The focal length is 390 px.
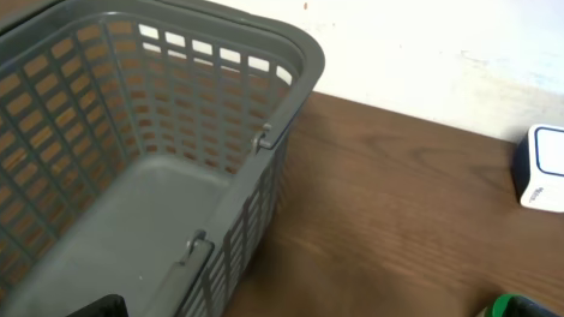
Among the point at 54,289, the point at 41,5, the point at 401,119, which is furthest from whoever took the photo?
the point at 401,119

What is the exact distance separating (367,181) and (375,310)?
213 mm

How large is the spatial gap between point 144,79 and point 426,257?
0.450 metres

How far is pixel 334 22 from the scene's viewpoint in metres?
0.671

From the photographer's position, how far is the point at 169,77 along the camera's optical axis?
490 millimetres

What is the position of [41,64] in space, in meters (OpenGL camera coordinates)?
(-0.254, 0.099, -0.436)

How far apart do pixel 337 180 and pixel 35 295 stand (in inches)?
16.96

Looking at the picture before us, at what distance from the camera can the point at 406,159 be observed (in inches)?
26.09

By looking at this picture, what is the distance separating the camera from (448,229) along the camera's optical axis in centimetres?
56.8

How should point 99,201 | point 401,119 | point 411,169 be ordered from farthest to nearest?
point 401,119 → point 411,169 → point 99,201

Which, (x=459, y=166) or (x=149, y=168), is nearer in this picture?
(x=149, y=168)

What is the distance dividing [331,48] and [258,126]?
29.4 cm

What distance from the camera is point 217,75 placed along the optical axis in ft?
1.509

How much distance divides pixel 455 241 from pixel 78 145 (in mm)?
530

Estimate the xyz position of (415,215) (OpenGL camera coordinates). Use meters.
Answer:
(0.208, -0.088, -0.586)

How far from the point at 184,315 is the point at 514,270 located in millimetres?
480

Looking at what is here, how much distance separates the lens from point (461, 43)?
0.620 m

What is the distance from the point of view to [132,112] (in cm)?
54.3

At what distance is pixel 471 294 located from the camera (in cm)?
50.0

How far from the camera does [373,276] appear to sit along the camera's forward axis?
1.697ft

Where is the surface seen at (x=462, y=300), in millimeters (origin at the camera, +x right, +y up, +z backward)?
(243, -191, -495)

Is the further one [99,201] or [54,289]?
[99,201]

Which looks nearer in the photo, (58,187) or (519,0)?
(58,187)
